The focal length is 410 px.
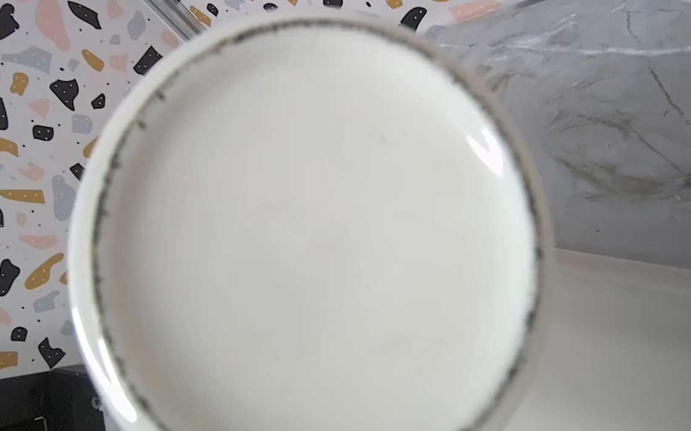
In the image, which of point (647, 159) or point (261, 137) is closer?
point (261, 137)

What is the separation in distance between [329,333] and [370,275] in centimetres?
1.1

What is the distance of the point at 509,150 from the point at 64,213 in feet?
2.394

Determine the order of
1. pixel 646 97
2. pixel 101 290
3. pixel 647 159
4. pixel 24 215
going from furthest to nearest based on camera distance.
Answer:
pixel 24 215 → pixel 646 97 → pixel 647 159 → pixel 101 290

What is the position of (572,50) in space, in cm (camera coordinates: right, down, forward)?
(18.9, -12.8, 37.3)

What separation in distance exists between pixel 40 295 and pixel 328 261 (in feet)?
2.380

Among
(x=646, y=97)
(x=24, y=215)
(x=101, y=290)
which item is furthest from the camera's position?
(x=24, y=215)

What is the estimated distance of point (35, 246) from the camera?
597 mm

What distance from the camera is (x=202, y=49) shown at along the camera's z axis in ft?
0.205

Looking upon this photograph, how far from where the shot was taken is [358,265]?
64mm

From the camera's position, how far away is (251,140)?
0.213ft

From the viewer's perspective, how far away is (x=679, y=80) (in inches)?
11.83

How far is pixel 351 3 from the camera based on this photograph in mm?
570

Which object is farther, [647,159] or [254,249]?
[647,159]

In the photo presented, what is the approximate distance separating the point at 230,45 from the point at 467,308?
5.2 centimetres

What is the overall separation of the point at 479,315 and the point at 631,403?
213mm

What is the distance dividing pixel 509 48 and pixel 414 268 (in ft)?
1.361

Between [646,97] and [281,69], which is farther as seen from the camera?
[646,97]

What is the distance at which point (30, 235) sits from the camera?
59.4 centimetres

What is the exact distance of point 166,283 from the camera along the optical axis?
60 millimetres

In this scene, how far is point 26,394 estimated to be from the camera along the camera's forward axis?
0.582 feet

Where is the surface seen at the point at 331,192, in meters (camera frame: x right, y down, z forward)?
(-0.003, -0.003, 0.065)

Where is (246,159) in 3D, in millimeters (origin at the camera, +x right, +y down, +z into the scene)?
(-16, -8, 65)
